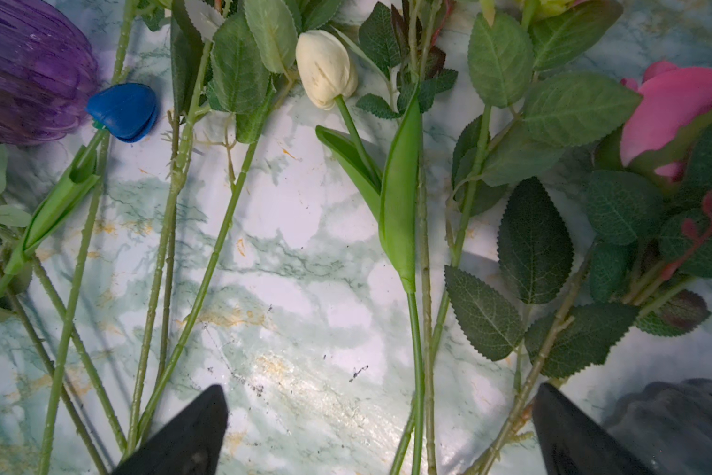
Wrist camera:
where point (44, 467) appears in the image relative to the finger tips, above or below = below
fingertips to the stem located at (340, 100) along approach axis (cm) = 15
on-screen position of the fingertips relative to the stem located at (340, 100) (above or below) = below
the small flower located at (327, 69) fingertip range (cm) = 17
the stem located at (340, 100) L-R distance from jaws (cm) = left: 2
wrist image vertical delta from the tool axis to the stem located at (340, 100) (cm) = up: 6
